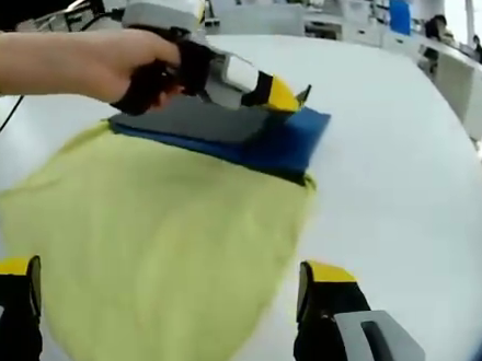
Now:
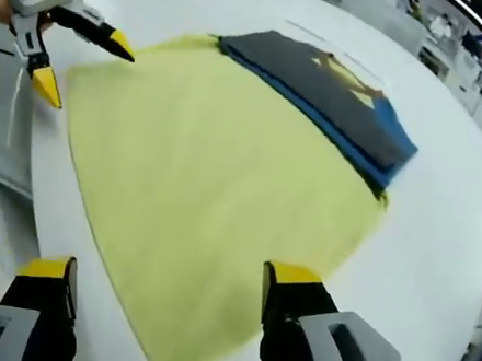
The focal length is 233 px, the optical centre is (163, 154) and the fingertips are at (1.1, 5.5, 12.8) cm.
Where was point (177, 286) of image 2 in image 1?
[134, 348]
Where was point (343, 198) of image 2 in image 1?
[264, 204]
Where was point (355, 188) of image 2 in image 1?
[274, 189]
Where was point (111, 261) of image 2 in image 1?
[70, 347]
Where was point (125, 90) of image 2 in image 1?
[43, 200]
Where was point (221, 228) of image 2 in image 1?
[154, 284]
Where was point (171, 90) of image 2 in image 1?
[82, 184]
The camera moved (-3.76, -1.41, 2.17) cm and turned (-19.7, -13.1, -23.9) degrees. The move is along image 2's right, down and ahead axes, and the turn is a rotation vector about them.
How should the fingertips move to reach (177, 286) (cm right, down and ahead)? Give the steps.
Same point in image 1: (134, 348)
Lens distortion: too large to triangulate
Depth by eye ≈ 12.8 cm
Right of the camera ≈ 0.9 cm
Down from the camera ≈ 8.2 cm
Offset = (right, down, depth) − fingertips = (0.9, 8.2, 12.8) − (1.1, 5.5, 12.8) = (-0.2, 2.7, 0.0) cm
Between the fingers? no
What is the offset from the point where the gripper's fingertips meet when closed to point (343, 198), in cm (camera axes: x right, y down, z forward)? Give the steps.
Same point in image 1: (264, 204)
Lens distortion: too large to triangulate
Depth by eye ≈ 15.3 cm
Right of the camera ≈ 15.3 cm
Down from the camera ≈ 3.7 cm
Offset = (right, down, depth) − fingertips = (15.3, 3.7, 15.3) − (1.1, 5.5, 12.8) = (14.2, -1.8, 2.5) cm
Between the fingers? no
